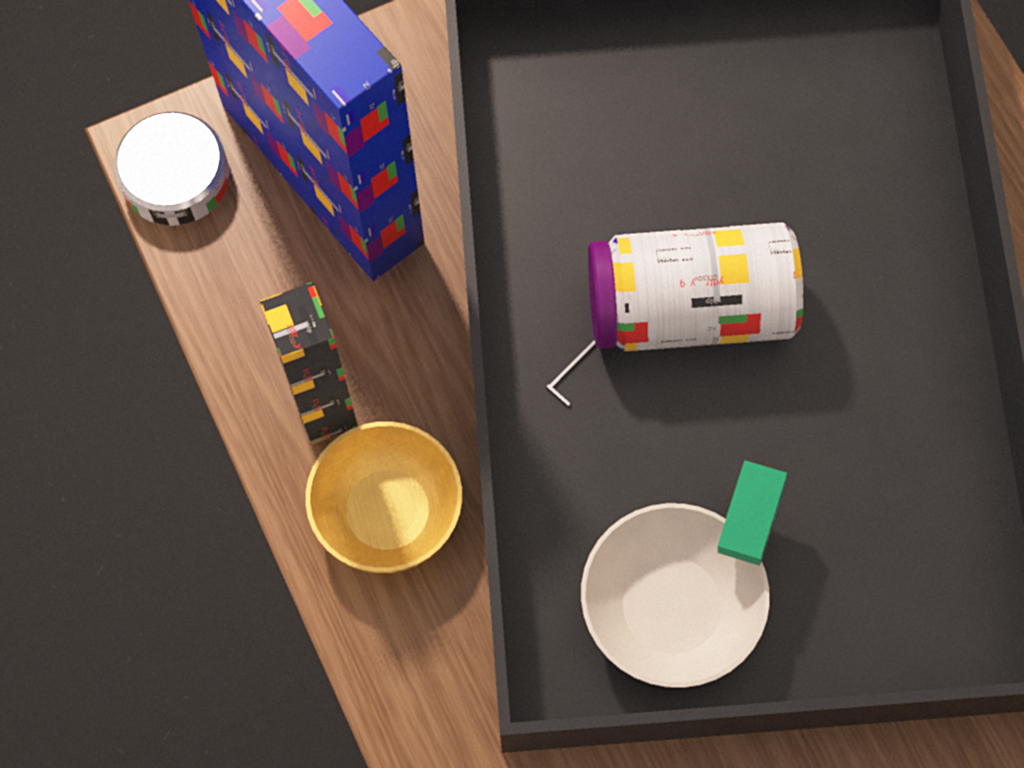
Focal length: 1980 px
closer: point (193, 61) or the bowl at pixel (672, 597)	The bowl at pixel (672, 597)
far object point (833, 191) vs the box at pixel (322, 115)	Point (833, 191)
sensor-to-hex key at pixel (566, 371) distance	4.9 ft
